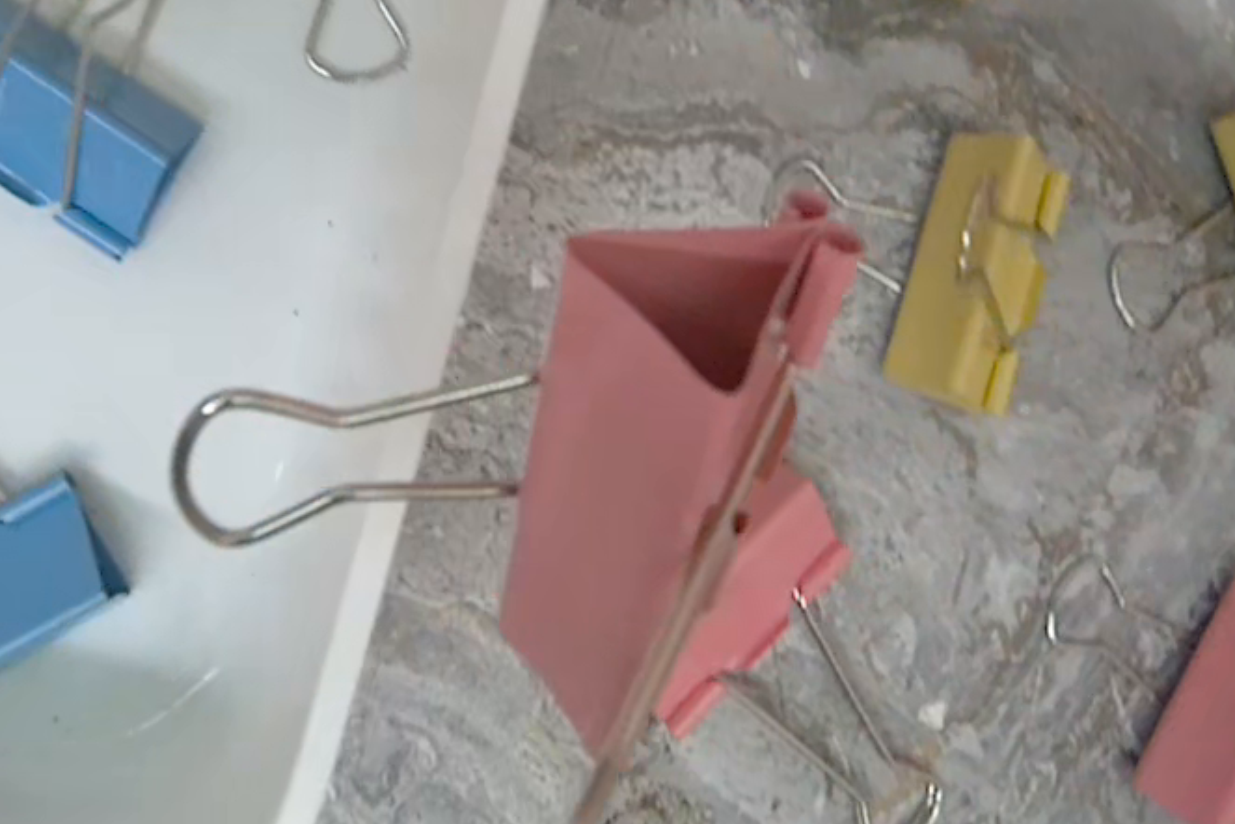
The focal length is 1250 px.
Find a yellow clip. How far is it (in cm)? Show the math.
Pixel: (980, 282)
Endpoints: (943, 399), (1016, 134)
Apparent size = √((1016 − 943)² + (399 − 134)²) = 275 px
Physical size ≈ 5.2 cm
Depth = focal length × physical size ÷ apparent size = 1250 × 5.2 ÷ 275 = 23.6 cm
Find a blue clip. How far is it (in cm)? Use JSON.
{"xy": [12, 576], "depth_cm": 22.6}
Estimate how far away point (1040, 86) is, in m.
0.272
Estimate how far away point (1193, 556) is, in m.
0.279
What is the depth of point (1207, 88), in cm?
27.9
